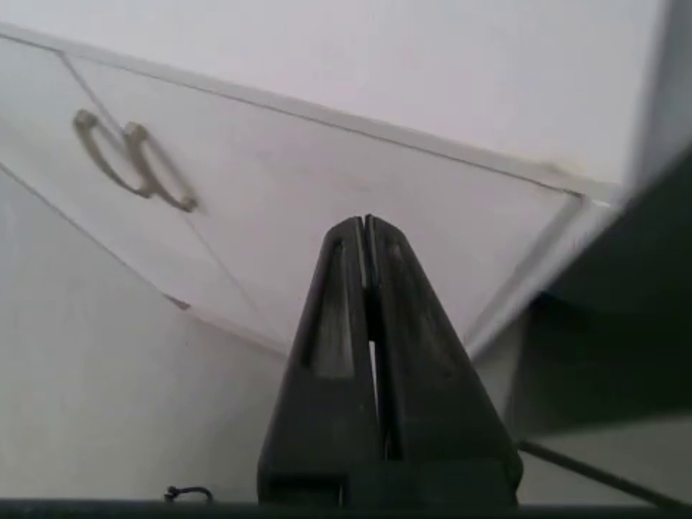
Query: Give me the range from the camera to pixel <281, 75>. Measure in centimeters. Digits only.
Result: 23.3
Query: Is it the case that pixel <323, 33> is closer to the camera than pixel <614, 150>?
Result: no
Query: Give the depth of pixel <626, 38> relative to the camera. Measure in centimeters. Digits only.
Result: 22.8
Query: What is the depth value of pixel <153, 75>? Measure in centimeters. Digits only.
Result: 25.5
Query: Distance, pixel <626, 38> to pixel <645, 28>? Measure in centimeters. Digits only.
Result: 1.0
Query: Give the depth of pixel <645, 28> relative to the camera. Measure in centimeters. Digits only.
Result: 22.8
